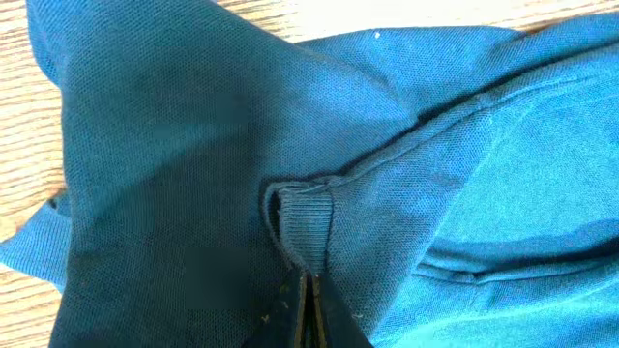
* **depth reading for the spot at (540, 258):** 20.7 centimetres
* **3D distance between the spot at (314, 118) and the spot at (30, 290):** 20.5 centimetres
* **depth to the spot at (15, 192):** 17.1 centimetres
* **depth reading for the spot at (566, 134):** 18.4 centimetres
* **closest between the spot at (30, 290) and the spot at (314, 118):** the spot at (314, 118)
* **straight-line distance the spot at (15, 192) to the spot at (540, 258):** 32.0 centimetres
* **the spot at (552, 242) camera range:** 20.5 centimetres
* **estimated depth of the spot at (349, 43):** 15.7 centimetres
